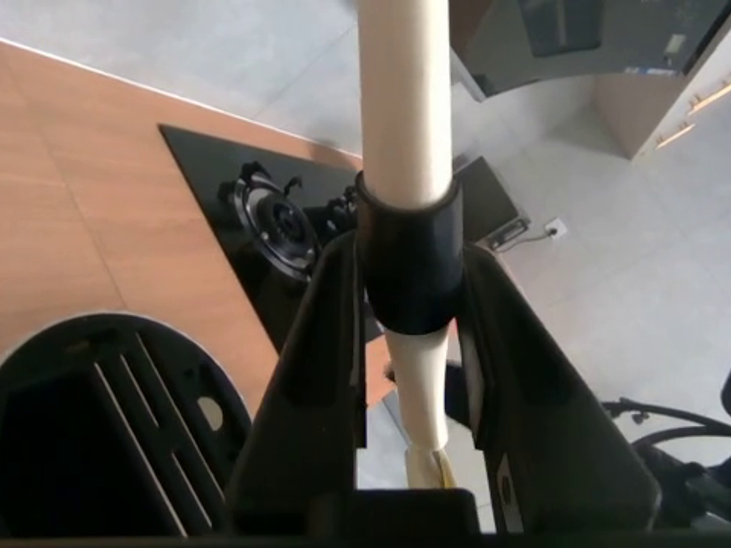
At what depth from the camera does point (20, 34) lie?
21.25 inches

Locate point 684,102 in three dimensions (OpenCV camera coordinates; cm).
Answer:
(81.7, -43.9, 126.6)

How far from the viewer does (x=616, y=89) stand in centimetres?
154.5

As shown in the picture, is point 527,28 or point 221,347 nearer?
point 221,347

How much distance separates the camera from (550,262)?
1986 mm

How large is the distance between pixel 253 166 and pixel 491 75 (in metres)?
0.569

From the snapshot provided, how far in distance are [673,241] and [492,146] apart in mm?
754

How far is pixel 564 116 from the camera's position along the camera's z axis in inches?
74.36

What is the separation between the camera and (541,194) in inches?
78.33

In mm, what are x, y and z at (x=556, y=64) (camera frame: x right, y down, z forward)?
(370, -406, 966)

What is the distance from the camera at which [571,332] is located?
1.962 m

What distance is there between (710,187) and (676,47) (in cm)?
114.0

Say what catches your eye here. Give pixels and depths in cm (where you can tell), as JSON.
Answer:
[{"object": "handle", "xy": [404, 105]}, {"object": "black gas hob", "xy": [267, 229], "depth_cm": 72.7}]

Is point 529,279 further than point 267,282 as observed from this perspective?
Yes

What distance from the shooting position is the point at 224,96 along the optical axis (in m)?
0.820

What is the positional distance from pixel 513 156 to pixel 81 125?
1.762 metres

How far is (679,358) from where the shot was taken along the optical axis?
1817 millimetres

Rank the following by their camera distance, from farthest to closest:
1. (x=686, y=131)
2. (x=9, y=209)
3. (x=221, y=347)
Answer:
(x=686, y=131)
(x=221, y=347)
(x=9, y=209)
